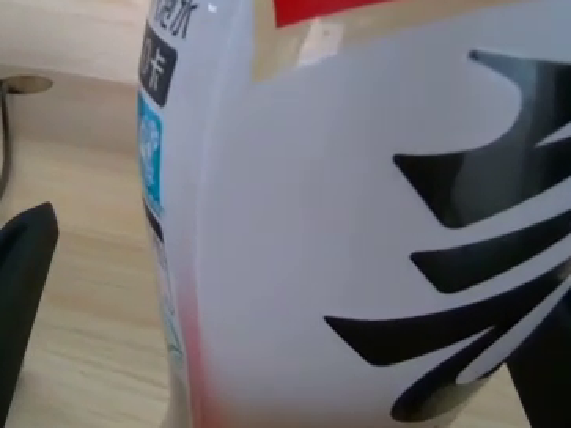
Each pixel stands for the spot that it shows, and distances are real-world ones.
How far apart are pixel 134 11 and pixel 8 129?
5.75 inches

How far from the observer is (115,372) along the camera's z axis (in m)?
0.196

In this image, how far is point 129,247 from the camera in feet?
0.863

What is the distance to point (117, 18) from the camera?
0.424 m

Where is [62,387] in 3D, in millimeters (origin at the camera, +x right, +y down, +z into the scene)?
(-85, 67, 185)

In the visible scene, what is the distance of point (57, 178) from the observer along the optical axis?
0.311m

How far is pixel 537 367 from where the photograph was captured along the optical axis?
0.317ft

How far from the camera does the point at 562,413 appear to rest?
3.52 inches

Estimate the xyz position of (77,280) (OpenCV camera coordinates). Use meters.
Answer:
(-0.100, 0.032, 0.236)

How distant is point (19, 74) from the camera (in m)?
0.436

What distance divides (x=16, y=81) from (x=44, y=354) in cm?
31.7

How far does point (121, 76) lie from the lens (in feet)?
1.478

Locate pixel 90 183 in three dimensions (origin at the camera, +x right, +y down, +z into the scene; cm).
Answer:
(-12.2, -1.9, 31.1)

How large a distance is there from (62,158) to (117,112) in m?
0.081

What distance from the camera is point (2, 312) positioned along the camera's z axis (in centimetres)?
8.2

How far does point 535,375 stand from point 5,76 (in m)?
0.479

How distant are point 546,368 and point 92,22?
17.26 inches
